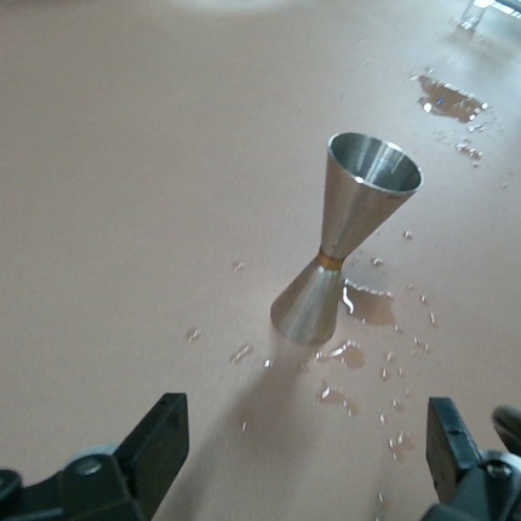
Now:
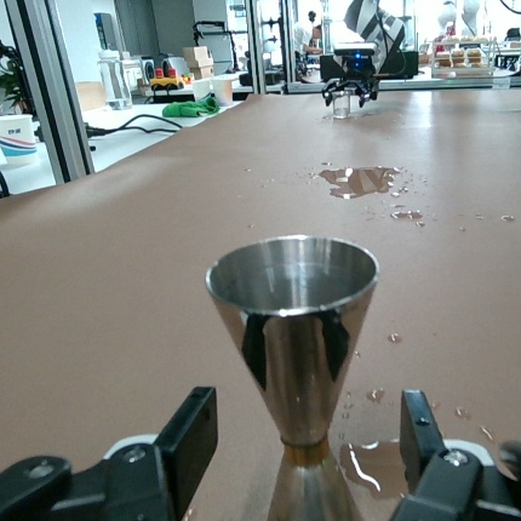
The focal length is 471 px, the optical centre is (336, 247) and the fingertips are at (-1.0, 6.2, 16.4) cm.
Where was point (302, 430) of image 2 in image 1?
[335, 247]
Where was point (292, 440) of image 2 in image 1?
[326, 250]
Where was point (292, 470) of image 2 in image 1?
[316, 266]
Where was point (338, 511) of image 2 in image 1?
[328, 303]
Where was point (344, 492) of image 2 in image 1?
[336, 296]
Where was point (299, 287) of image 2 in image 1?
[373, 171]
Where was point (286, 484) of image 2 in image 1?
[309, 272]
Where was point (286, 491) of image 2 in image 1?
[307, 276]
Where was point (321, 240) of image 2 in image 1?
[399, 152]
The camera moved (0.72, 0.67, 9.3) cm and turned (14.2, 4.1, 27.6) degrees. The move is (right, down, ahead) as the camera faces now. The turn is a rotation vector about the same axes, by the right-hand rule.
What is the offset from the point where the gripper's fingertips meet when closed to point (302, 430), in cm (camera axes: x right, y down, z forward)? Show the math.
In image 1: (335, 247)
Lens distortion: small
Without the rotation = (335, 247) rotated by (-14.2, -4.1, -27.6) degrees = (330, 370)
Parallax in y = 370 - 430 = -60 px
Pixels from centre = 370 - 247 = 123 px
Depth = (focal length * move down - pixels from centre * move ahead) / parallax = (471 * 0.67 - 123 * 9.3) / (-60) = (315.57 - 1143.9) / (-60) = -828.33 / (-60) = 13.8 cm
Right of the camera = (x - centre x) * depth / focal length = (302 - 336) * 13.8 / 471 = -1.0 cm
Down from the camera = (y - centre y) * depth / focal length = (430 - 247) * 13.8 / 471 = 5.4 cm
Offset = (right, down, depth) - fingertips = (-1.0, 5.4, 13.8) - (-1.0, 6.2, 16.4) = (0.0, -0.8, -2.6) cm
Between the fingers? maybe
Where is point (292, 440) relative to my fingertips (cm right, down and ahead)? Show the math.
In image 1: (326, 250)
Lens distortion: small
Without the rotation = (326, 250) rotated by (-14.2, -4.1, -27.6) degrees = (323, 378)
Parallax in y = 378 - 440 = -62 px
Pixels from centre = 378 - 247 = 131 px
Depth = (focal length * move down - pixels from centre * move ahead) / parallax = (471 * 0.67 - 131 * 9.3) / (-62) = (315.57 - 1218.3) / (-62) = -902.73 / (-62) = 14.6 cm
Right of the camera = (x - centre x) * depth / focal length = (292 - 336) * 14.6 / 471 = -1.4 cm
Down from the camera = (y - centre y) * depth / focal length = (440 - 247) * 14.6 / 471 = 6.0 cm
Offset = (right, down, depth) - fingertips = (-1.4, 6.0, 14.6) - (-1.0, 6.2, 16.4) = (-0.4, -0.2, -1.8) cm
Between the fingers? yes
